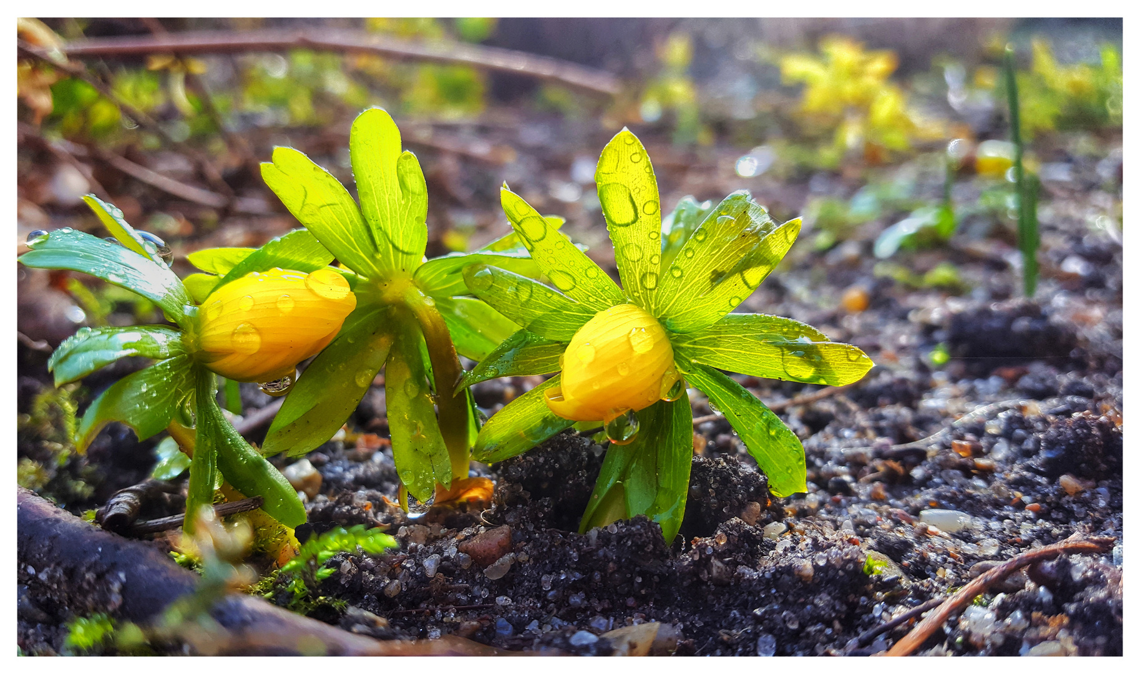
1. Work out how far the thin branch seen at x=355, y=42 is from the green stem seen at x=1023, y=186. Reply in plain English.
Straight line: 17.4 cm.
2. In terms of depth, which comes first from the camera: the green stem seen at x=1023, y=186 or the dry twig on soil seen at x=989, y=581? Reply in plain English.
The dry twig on soil is the nearer one.
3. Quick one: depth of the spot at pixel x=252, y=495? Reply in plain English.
Its depth is about 12.1 cm.
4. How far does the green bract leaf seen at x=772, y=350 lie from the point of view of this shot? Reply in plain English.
11.5 cm.
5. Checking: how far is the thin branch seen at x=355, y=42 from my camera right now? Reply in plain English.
Approximately 26.0 cm.
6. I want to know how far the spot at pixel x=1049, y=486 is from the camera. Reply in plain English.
14.8 cm or so.
